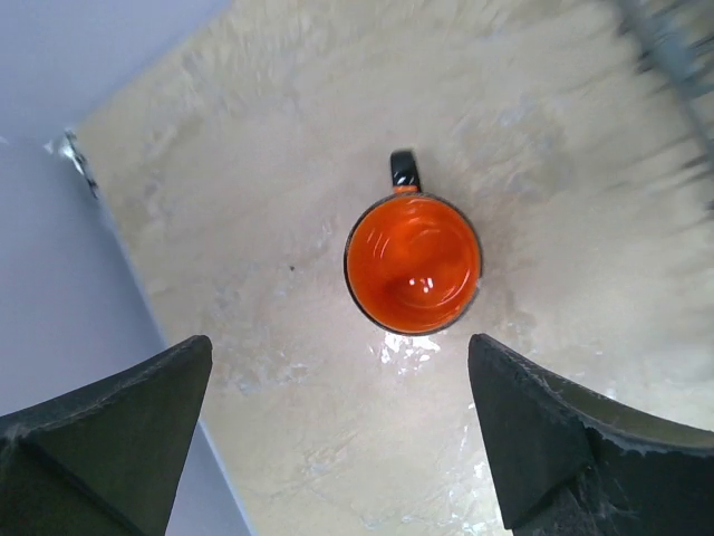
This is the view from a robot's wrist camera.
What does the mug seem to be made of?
It looks like glazed ceramic.
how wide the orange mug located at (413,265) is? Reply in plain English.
About 8.7 cm.
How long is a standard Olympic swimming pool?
50 metres
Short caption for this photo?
Gripper above a mug
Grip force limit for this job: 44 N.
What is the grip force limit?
44 N
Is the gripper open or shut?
The gripper is open, with its two fingers apart.
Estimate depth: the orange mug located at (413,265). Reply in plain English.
Estimated at 34.2 cm.
